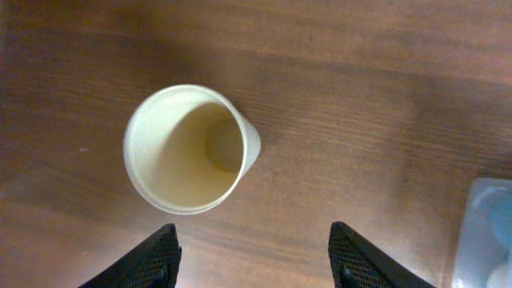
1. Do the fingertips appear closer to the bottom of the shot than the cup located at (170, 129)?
yes
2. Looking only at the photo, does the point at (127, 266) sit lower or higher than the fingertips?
lower
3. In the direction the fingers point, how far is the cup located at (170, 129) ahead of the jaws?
roughly 0.15 m
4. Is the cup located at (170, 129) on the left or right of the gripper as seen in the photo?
left
